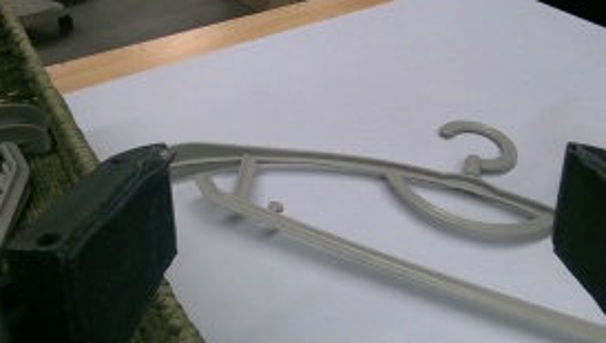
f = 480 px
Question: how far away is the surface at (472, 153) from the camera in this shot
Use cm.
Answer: Maybe 38.1 cm.

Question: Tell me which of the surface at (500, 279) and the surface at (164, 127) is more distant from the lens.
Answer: Looks like the surface at (164, 127).

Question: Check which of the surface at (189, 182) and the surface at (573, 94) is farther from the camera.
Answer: the surface at (573, 94)

